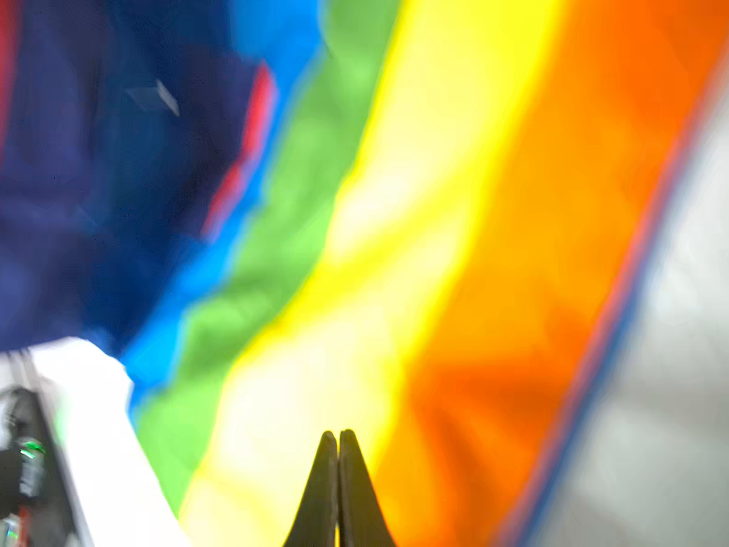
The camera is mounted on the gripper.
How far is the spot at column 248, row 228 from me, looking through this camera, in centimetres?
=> Roughly 17 cm from the viewpoint.
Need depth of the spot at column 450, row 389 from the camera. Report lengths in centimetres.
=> Close to 12 cm.
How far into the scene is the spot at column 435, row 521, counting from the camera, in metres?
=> I'd say 0.12 m.
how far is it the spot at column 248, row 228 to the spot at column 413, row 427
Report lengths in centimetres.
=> It's about 12 cm.
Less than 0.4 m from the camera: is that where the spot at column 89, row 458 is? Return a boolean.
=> true
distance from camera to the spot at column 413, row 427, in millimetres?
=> Approximately 129 mm.
